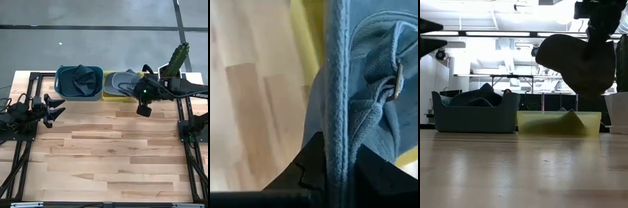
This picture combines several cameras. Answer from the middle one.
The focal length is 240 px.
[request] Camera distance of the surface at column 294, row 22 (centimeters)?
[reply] 33.6cm
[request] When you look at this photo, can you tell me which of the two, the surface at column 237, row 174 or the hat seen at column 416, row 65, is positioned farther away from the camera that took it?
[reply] The surface at column 237, row 174
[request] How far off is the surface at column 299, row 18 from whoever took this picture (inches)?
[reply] 12.7in
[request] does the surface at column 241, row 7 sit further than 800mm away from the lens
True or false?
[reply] False
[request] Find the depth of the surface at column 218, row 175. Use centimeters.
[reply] 28.4cm
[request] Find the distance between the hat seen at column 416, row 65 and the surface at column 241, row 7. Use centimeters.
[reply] 25.9cm
